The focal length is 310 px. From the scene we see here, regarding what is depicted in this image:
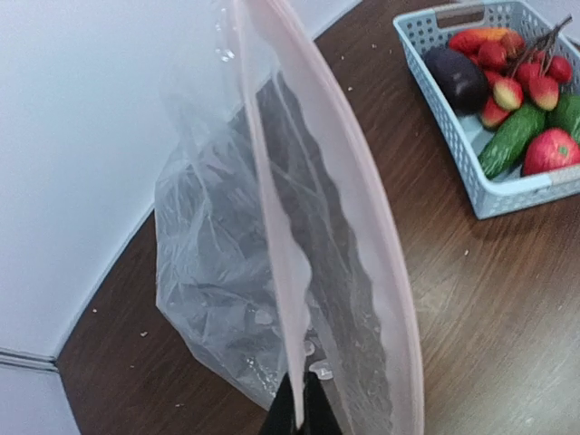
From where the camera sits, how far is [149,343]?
15.35 inches

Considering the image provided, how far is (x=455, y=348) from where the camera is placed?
249 mm

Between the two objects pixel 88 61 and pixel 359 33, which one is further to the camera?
pixel 359 33

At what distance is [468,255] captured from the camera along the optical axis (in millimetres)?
277

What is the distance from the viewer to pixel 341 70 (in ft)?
1.468

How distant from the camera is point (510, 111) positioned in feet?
0.893

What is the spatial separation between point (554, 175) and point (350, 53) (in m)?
0.388

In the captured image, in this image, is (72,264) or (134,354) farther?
(72,264)

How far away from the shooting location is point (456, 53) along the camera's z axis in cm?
29.8

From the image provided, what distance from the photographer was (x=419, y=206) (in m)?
0.318

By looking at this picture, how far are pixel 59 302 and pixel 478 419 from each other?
27.24 inches

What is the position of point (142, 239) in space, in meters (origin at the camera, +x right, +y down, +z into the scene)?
(-0.265, 0.022, 0.477)

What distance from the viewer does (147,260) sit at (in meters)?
0.453

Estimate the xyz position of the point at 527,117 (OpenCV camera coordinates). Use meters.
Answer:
(0.251, -0.119, 0.253)

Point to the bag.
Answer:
(217, 272)

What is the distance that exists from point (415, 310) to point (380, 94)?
29.7cm

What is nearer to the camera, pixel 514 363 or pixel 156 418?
pixel 514 363

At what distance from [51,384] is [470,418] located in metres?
0.768
